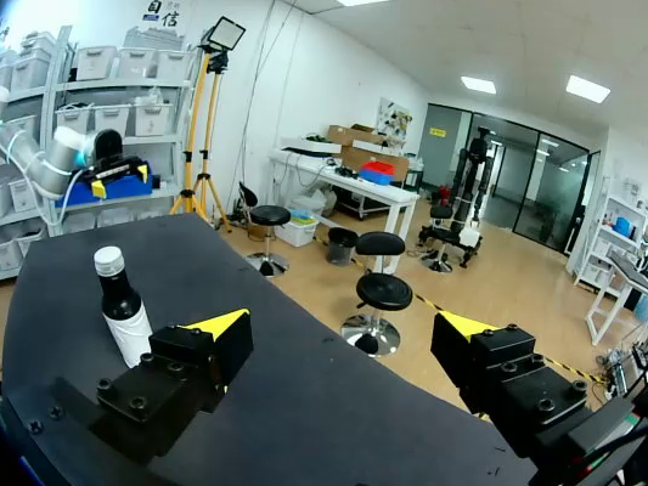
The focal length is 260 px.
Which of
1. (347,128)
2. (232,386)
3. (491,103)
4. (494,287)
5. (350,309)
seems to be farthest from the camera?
(491,103)

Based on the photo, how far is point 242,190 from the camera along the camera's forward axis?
166.4cm

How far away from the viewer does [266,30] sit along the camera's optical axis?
79.17 inches

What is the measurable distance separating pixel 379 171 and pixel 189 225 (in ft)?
5.764

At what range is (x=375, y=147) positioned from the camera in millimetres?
3049

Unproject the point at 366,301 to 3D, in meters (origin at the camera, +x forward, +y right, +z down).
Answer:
(1.295, 0.217, 0.307)

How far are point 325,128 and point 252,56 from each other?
145.1 cm

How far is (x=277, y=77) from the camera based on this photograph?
94.87 inches

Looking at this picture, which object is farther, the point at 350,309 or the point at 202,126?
the point at 202,126

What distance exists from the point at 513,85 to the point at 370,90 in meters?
2.322

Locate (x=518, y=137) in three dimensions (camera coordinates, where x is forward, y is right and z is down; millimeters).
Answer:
(3537, 3686, -1964)

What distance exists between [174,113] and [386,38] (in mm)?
2844

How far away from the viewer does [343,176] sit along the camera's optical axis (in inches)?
84.71

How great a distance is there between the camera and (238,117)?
2.340 meters

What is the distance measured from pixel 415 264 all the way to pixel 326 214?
138.4cm

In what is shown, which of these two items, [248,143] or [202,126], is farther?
[248,143]

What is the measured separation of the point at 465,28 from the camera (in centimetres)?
163.9

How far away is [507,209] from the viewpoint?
4038mm

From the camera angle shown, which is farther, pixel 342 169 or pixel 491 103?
pixel 491 103

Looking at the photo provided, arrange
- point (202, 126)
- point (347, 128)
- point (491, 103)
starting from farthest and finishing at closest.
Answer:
point (491, 103), point (347, 128), point (202, 126)

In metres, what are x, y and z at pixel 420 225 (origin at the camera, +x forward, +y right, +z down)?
(3.720, 1.463, -0.260)

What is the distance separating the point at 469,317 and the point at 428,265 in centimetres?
89.1

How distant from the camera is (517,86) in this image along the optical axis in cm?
243.1
